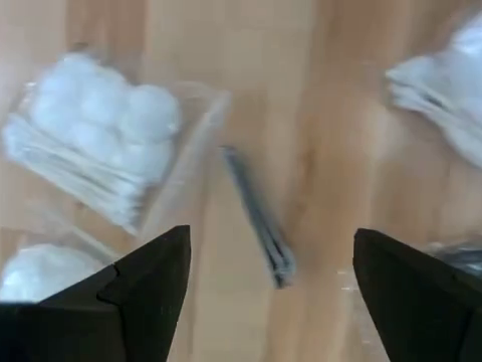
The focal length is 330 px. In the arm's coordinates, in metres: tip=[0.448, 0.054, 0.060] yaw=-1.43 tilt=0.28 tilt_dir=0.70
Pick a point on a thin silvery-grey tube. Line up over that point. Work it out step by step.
Thin silvery-grey tube: at (258, 215)
Going straight down, the gripper lands at: (281, 201)
Error right in the picture ≈ -0.011 m
Error up in the picture ≈ -0.006 m
Picture right, in the arm's axes = (cos(yaw), sin(yaw)) = (cos(-1.43), sin(-1.43)) = (0.140, -0.990)
Picture up, in the arm's axes = (-sin(yaw), cos(yaw)) = (0.990, 0.140)
Move = error right × picture right + error up × picture up = -0.011 × (0.140, -0.990) + (-0.006) × (0.990, 0.140) = (-0.007, 0.010) m
New position = tip + move = (0.448, 0.054) + (-0.007, 0.010) = (0.441, 0.064) m
Length of the move = √((-0.007)² + 0.010²) = 0.012 m
Lined up to begin with (within 0.02 m)? 0.012 < 0.02, so yes
